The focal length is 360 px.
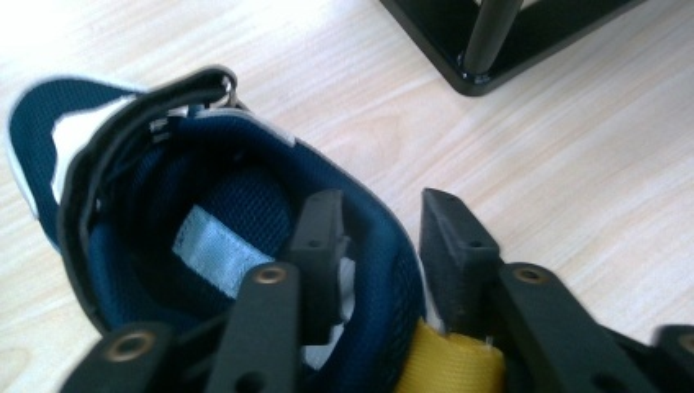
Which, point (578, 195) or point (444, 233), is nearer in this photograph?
point (444, 233)

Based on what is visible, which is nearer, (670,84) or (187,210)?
(187,210)

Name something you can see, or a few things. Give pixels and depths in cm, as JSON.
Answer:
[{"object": "navy shoe", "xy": [246, 203], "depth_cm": 16.3}]

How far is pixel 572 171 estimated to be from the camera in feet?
0.592

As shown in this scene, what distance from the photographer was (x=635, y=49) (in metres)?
0.199

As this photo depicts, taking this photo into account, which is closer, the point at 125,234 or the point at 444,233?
the point at 444,233

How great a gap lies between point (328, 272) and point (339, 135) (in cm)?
13.0

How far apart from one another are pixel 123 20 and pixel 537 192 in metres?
0.266

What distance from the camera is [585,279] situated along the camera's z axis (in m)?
0.164

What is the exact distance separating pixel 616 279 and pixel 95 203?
21.9cm

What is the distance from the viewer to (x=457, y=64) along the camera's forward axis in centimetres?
18.9

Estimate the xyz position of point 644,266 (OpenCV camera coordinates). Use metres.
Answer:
(0.139, 0.032, 0.165)

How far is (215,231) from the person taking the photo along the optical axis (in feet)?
0.533

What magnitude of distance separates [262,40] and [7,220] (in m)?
0.170

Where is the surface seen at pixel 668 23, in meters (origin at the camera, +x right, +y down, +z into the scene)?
(0.184, -0.099, 0.203)

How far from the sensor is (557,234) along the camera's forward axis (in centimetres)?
17.1

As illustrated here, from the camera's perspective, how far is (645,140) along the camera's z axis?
0.601ft

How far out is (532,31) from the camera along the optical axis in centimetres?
19.2
